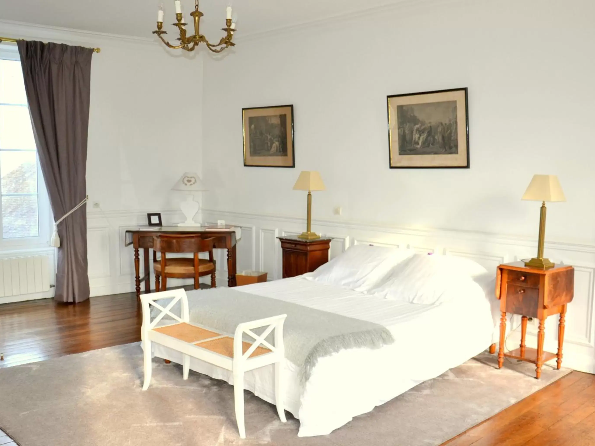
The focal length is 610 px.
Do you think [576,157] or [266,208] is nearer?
[576,157]

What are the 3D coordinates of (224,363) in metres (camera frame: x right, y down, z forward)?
(-0.38, 0.74, 3.17)

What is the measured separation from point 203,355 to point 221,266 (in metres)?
3.83

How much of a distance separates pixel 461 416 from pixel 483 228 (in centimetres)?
171

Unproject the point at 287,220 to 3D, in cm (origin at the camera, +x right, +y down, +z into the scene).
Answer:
(-10, -3, 623)

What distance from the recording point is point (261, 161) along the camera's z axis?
6.51 m

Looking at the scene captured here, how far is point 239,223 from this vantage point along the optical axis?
6801mm

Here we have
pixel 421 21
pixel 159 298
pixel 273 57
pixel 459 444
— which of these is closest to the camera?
pixel 459 444

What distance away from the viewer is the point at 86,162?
633 centimetres

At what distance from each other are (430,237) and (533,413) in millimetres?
1799

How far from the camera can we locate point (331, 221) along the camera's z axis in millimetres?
5782

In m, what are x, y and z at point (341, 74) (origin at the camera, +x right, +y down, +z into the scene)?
(0.41, -1.38, 5.62)

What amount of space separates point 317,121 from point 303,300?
2.22m

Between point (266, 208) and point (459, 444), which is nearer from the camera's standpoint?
point (459, 444)

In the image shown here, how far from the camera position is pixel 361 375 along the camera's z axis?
3.32 metres

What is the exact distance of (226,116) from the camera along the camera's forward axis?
6908 mm

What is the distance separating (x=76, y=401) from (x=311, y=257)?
2494 millimetres

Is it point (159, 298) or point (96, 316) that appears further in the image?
point (96, 316)

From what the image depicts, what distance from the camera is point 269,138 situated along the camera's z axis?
20.9ft

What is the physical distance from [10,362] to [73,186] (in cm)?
232

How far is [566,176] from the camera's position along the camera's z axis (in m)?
4.23

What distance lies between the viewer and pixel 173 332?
3.66 m

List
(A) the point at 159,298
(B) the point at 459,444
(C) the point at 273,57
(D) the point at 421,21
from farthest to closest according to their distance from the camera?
(C) the point at 273,57 > (D) the point at 421,21 > (A) the point at 159,298 > (B) the point at 459,444
